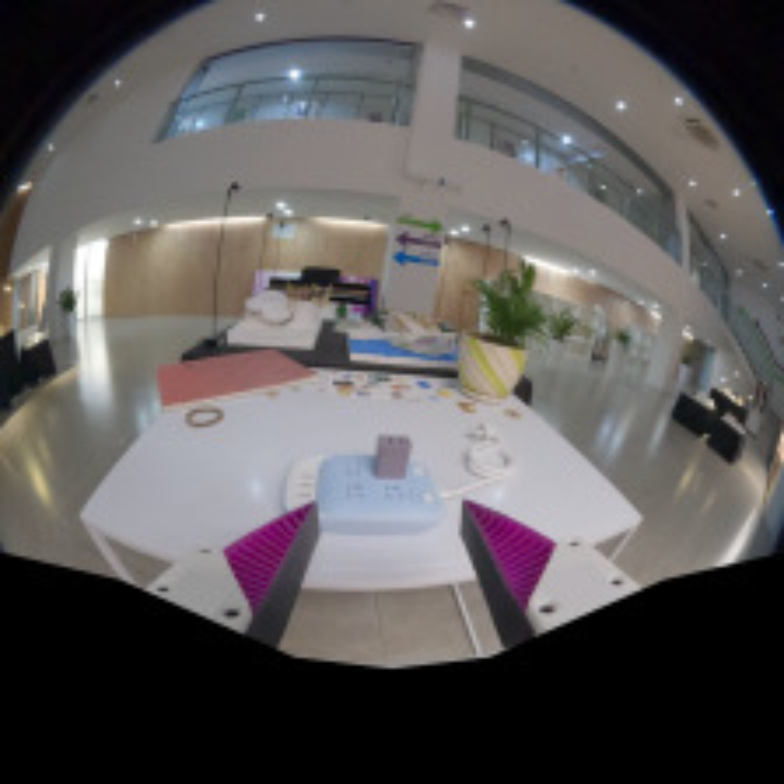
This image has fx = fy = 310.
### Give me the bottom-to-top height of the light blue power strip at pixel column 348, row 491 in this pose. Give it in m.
0.038 m

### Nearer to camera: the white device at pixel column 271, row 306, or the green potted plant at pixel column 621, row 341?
the white device

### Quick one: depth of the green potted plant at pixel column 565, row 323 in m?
4.632 m

